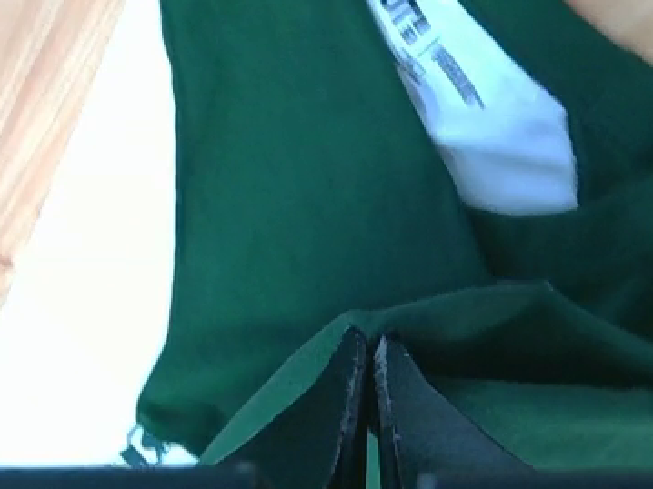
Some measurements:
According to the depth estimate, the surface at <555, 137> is 218 mm from the camera.
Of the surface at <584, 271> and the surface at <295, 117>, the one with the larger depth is the surface at <295, 117>.
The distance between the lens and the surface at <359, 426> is 90 mm.
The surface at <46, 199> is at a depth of 382 mm.
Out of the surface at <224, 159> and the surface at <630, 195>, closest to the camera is the surface at <630, 195>.
